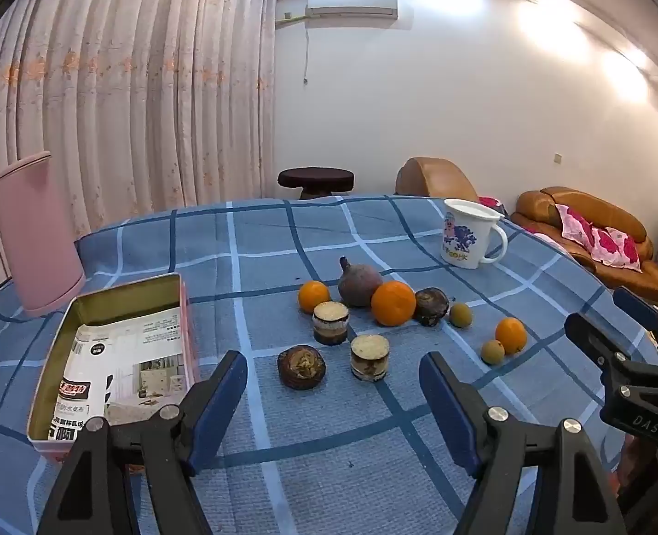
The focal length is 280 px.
**Question:** Checking: how far is the surface at x=360, y=473 from my camera right now?
**Answer:** 15 cm

**Question:** Checking: how far is the surface at x=465, y=498 from my camera right now?
**Answer:** 12 cm

**Question:** Checking: how far is the surface at x=465, y=283 from my camera right now?
**Answer:** 38 cm

